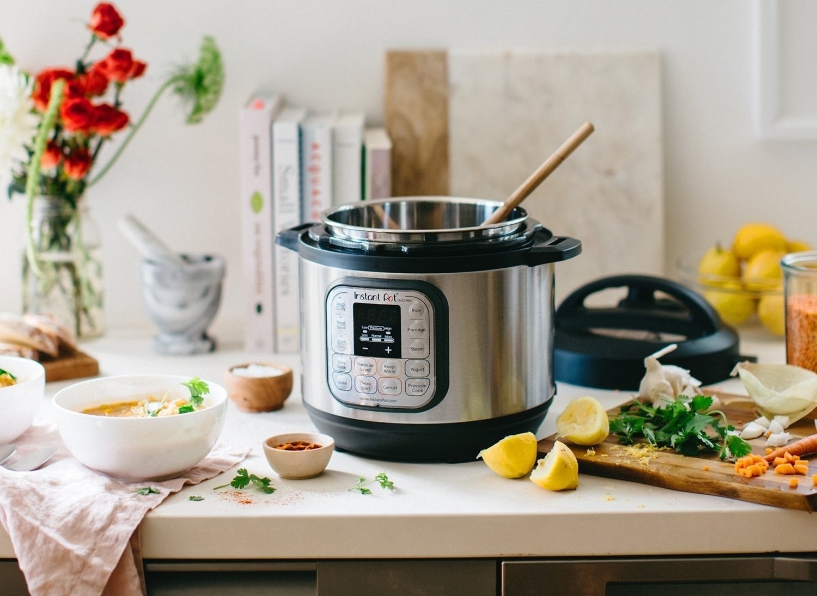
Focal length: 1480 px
(1) Which of the two, the stainless steel inner pot at [420, 220] or the glass jar vase at [63, 266], is bigger when measured along its longest axis?
Solution: the stainless steel inner pot
(2) Would the instant pot pressure cooker at [426, 324] make it through a 0.6 metres-wide passage? Write 1 for yes and 0 for no.
Solution: 1
(3) how long is the white ceramic bowl at [137, 434] actually, not in the image
In meters, please.
Solution: 0.16 metres
(4) What is the direct line distance between the glass jar vase at [63, 266] and the instant pot pressure cooker at [426, 324]? In meters, please.
Solution: 0.71 metres
(5) Tell me the distance between the camera and the instant pot pressure cooker at [426, 324]. In meters, please.
Solution: 1.49 metres
(6) Edge to edge, how wide is the glass jar vase at [63, 266]? In meters, please.
Solution: 0.11 metres
